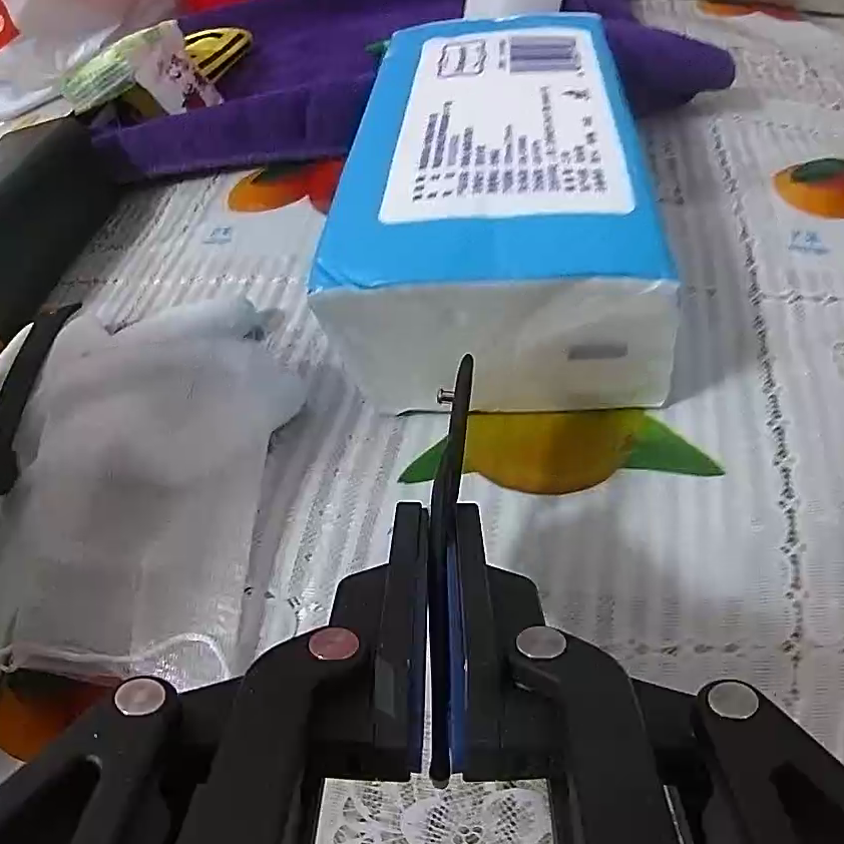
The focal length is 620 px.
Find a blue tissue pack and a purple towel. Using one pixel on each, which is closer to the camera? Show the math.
Blue tissue pack: at (492, 217), depth: about 14.6 cm
Purple towel: at (298, 95), depth: about 26.3 cm
Comparison: 14.6 < 26.3
Answer: blue tissue pack
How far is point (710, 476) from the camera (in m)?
0.153
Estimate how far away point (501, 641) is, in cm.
7.5
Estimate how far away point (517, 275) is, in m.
0.136
